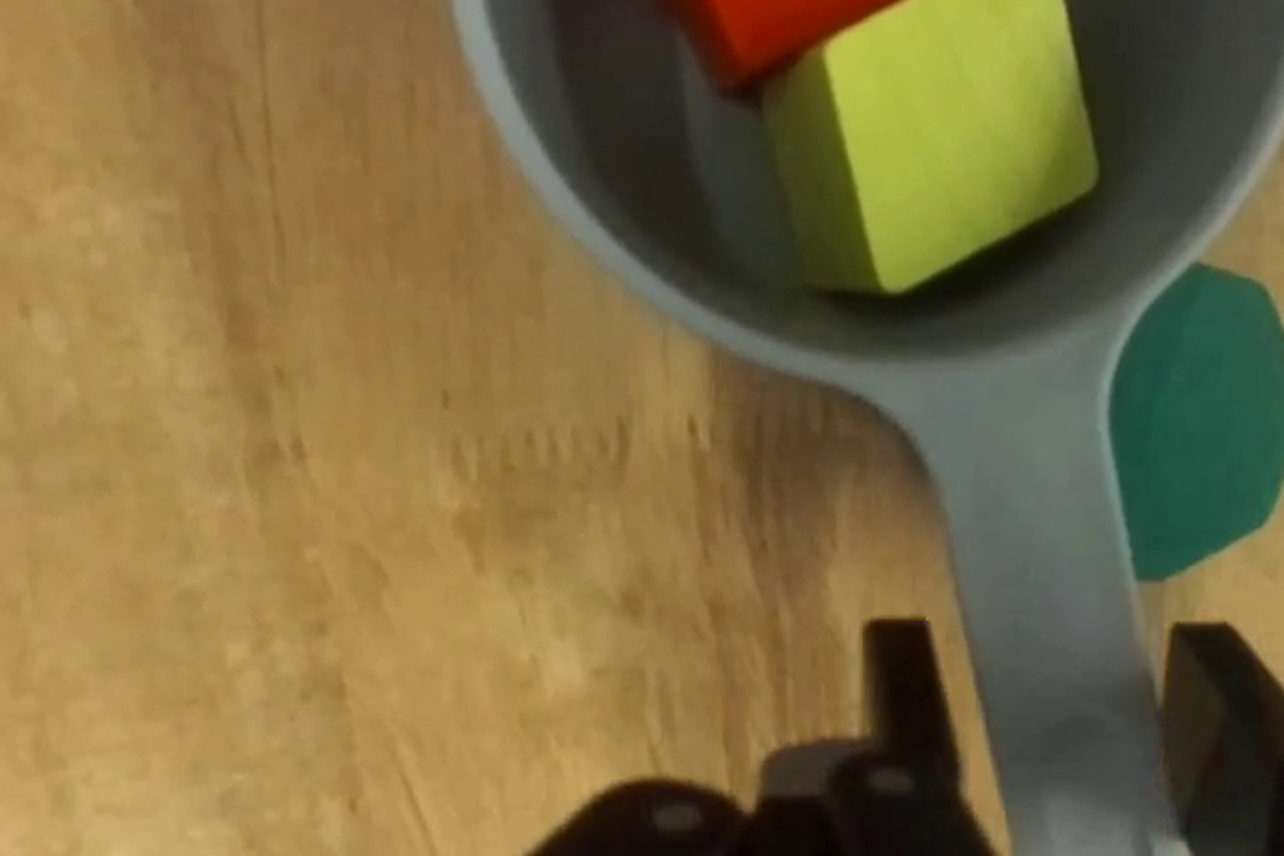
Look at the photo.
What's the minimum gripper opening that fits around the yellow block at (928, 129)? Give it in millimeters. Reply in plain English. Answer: The span of the yellow block at (928, 129) from edge to edge is 27 millimeters.
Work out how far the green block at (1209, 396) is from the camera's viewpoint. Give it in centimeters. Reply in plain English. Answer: From the lens, the green block at (1209, 396) is about 16.5 centimeters away.
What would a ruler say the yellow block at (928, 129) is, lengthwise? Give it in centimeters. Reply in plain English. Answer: At its longest, the yellow block at (928, 129) measures roughly 3.9 centimeters.
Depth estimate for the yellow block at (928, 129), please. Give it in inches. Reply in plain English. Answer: The depth of the yellow block at (928, 129) is 6.2 inches.
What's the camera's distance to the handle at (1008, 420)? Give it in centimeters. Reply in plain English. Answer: The estimated depth of the handle at (1008, 420) from the camera is 14.6 centimeters.
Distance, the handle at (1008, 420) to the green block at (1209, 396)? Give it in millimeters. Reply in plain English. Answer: The segment joining the handle at (1008, 420) and the green block at (1209, 396) has a length of 33 millimeters.
